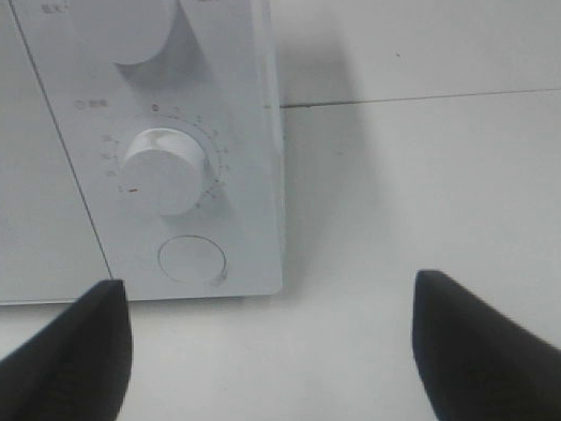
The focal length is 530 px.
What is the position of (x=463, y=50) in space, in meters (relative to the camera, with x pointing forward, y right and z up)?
(0.618, 0.210, 0.184)

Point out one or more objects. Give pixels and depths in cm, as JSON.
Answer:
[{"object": "round button", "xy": [191, 257], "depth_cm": 28.2}]

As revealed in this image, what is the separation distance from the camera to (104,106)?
0.227 meters

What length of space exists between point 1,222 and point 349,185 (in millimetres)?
242

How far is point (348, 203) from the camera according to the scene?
394 mm

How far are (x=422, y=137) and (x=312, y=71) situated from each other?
16.4cm

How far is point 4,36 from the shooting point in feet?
0.688

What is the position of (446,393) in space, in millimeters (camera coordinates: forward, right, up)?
(104, 31, -34)

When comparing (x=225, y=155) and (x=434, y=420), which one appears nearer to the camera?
(x=434, y=420)

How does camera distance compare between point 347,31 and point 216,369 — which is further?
point 347,31

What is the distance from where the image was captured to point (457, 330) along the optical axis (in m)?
0.101

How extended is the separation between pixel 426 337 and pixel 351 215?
27.2cm

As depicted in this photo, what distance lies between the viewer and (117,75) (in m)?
0.218

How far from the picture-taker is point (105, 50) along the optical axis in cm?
19.6

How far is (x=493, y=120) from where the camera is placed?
490mm

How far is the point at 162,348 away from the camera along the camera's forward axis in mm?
296

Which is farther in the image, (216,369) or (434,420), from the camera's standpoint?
(216,369)

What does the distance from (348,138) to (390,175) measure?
0.202 feet
